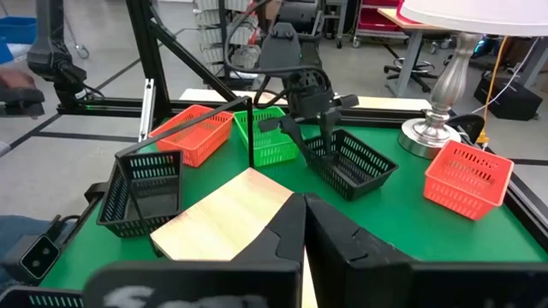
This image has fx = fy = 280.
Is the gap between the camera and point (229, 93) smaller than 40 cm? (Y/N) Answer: N
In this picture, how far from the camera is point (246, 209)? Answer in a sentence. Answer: Its depth is about 40.5 cm.
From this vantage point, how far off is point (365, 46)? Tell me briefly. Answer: About 396.5 cm from the camera.
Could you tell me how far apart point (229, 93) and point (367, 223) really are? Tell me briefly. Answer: 42.2 cm
